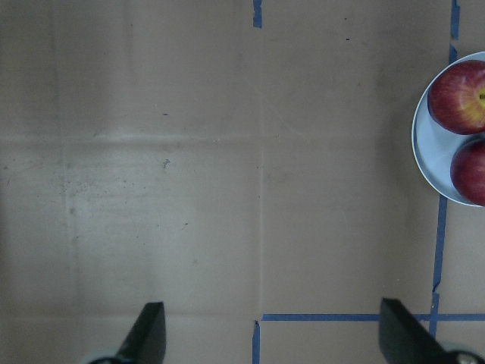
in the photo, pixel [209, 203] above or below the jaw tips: above
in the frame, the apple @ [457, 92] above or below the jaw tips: above
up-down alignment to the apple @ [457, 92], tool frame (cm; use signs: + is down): -13
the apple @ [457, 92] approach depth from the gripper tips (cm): 21
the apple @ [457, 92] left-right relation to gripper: right
